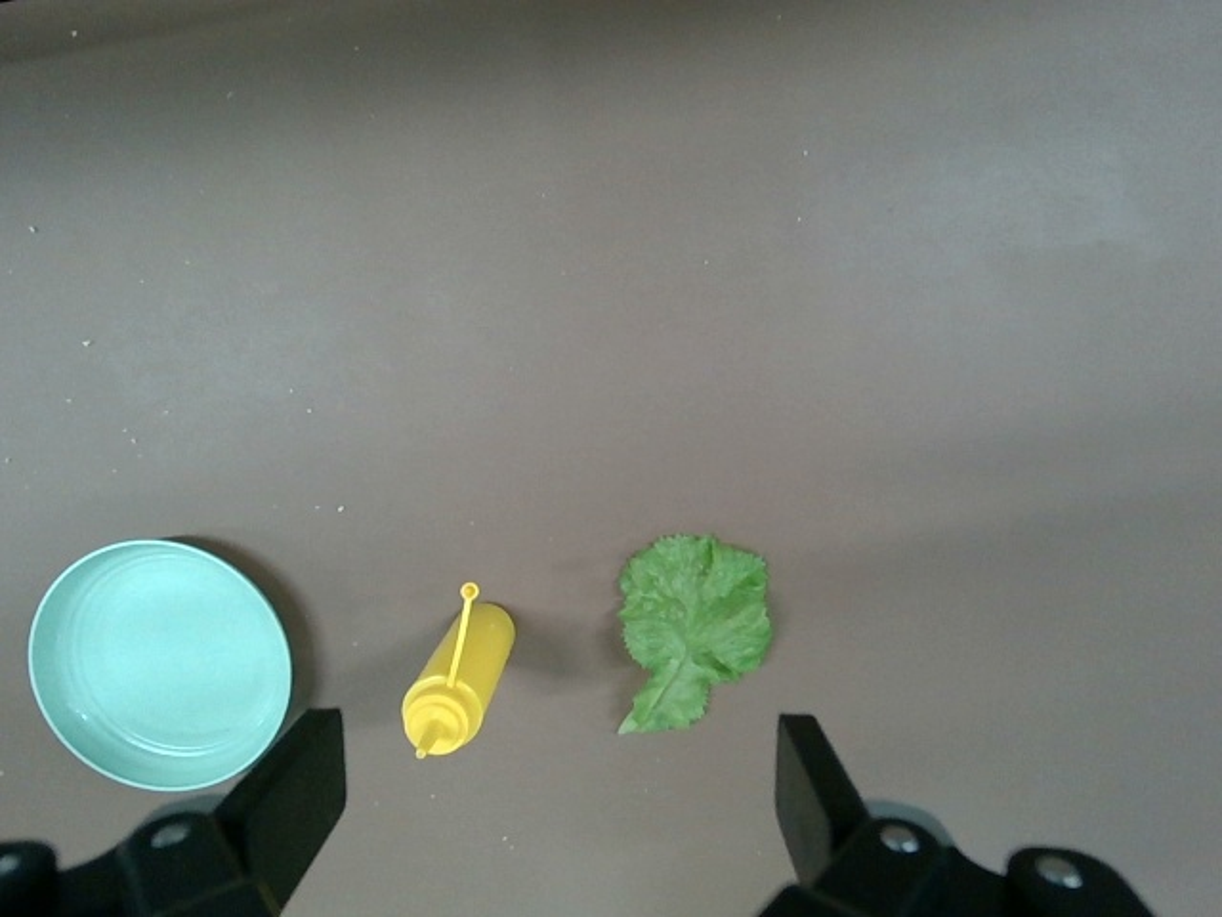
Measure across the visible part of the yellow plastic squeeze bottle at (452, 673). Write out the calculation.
Real size ≈ 4.5 cm
Endpoints: (429, 661), (491, 694)
Size in pixels = √((491 - 429)² + (694 - 661)²) = 70 px
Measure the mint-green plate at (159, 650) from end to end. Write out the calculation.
Real size ≈ 19.8 cm
Endpoints: (29, 665), (291, 665)
Size in pixels = 291 - 29 = 262 px
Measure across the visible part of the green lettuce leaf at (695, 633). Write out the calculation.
Real size ≈ 14.1 cm
Endpoints: (695, 537), (695, 719)
Size in pixels = 719 - 537 = 182 px
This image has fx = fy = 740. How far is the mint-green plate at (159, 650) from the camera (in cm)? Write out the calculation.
Depth = focal length · real size / size in pixels = 740 · 19.8 / 262 = 55.9 cm
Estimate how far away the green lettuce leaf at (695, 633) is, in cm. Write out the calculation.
Depth = focal length · real size / size in pixels = 740 · 14.1 / 182 = 57.3 cm
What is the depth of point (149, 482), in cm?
55.9
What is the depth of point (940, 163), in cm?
52.2
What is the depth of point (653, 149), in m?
0.52
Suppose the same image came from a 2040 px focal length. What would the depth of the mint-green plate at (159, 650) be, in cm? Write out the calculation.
Depth = focal length · real size / size in pixels = 2040 · 19.8 / 262 = 154.2 cm
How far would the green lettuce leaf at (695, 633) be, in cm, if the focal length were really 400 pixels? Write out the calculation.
Depth = focal length · real size / size in pixels = 400 · 14.1 / 182 = 31.0 cm
